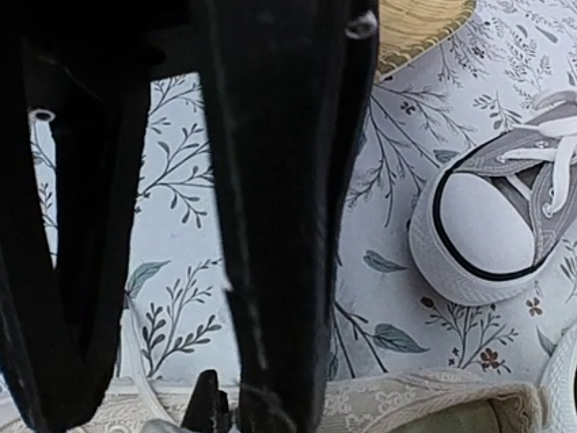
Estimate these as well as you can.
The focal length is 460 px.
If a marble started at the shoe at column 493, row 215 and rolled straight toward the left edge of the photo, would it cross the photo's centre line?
yes
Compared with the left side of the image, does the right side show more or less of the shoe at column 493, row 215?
more
